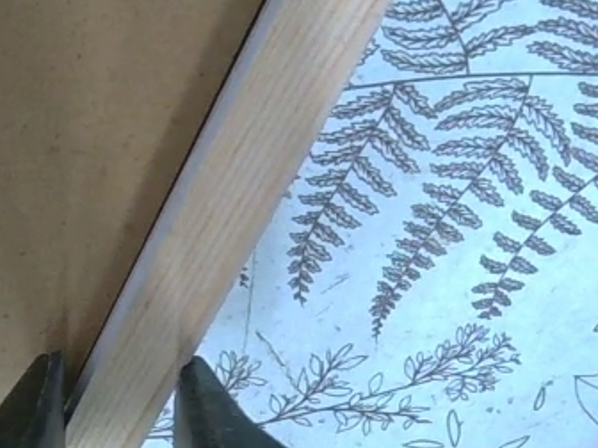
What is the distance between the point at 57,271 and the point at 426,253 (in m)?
0.072

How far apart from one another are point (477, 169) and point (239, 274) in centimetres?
5.0

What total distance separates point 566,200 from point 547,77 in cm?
2.5

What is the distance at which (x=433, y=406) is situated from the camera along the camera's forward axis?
6.87 inches

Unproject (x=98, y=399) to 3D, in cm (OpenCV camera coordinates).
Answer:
(-3.8, 3.4, 14.2)

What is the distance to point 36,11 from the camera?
0.410ft

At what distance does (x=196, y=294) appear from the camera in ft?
0.460

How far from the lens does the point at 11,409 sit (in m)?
0.104

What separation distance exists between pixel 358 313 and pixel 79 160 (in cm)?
6.5

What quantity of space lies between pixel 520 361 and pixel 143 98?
0.098 m

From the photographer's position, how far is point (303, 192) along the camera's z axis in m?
0.151

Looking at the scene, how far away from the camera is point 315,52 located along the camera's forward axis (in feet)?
0.431

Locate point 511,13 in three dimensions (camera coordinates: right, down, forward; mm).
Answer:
(35, -36, 147)

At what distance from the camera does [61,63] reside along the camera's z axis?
129mm

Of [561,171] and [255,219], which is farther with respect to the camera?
[561,171]

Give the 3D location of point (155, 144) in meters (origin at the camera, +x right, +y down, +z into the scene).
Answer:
(-0.026, -0.014, 0.137)

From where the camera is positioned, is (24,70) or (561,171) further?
(561,171)

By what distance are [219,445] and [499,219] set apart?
86mm

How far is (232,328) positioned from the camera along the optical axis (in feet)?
0.519

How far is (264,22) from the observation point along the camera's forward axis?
0.131 metres
